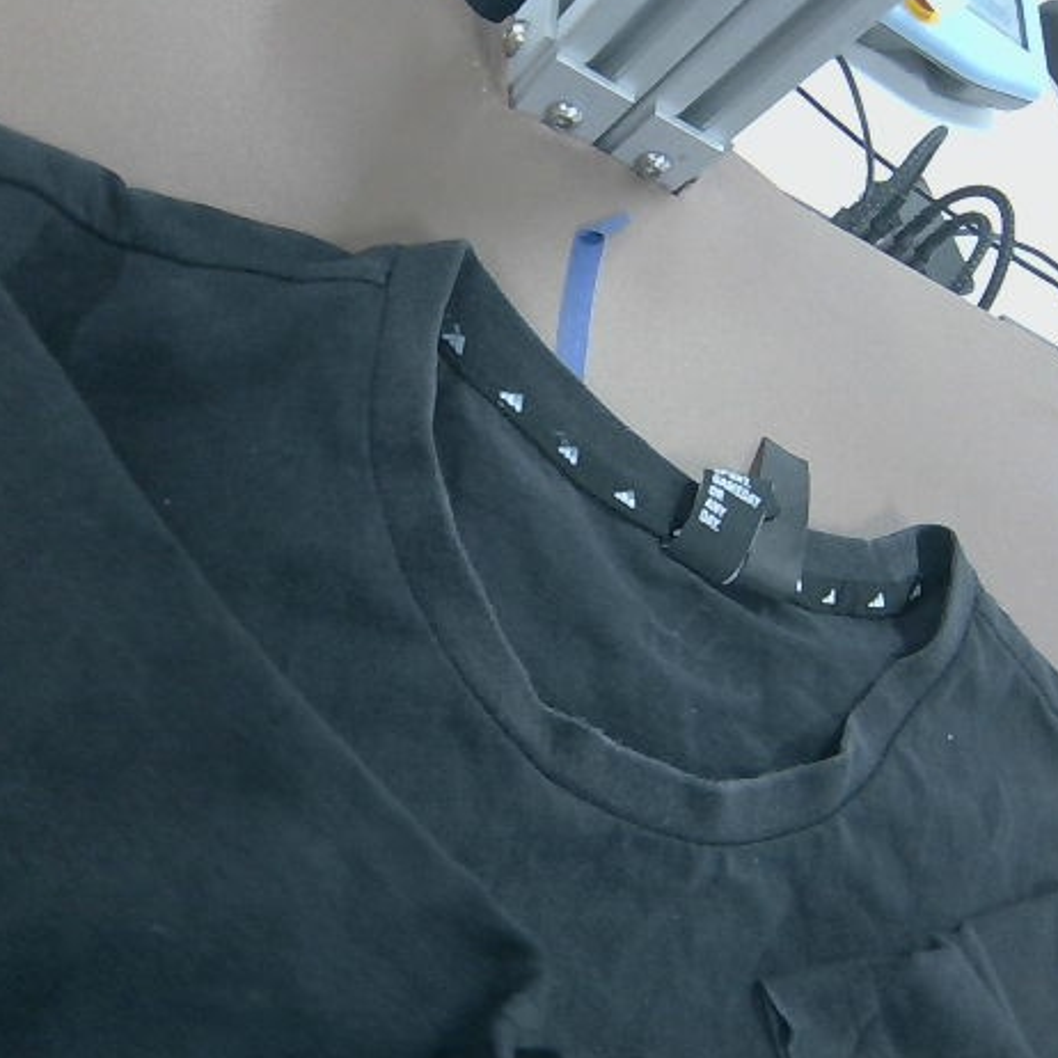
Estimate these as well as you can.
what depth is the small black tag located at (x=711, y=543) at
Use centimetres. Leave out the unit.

29

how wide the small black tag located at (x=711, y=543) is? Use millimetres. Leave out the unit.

20

